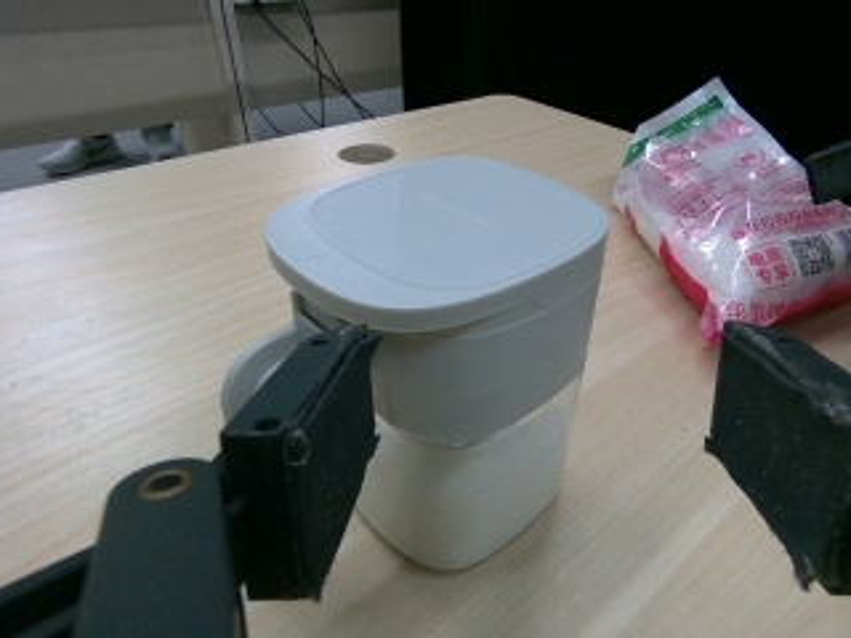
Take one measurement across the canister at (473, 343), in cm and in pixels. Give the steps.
Real size ~ 12.8 cm
Edge pixels: (411, 162), (534, 519)
Size in pixels = sqrt((534 - 411)**2 + (519 - 162)**2) = 378 px
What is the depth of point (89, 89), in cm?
135.3
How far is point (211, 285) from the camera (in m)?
0.33
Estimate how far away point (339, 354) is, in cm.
9.0
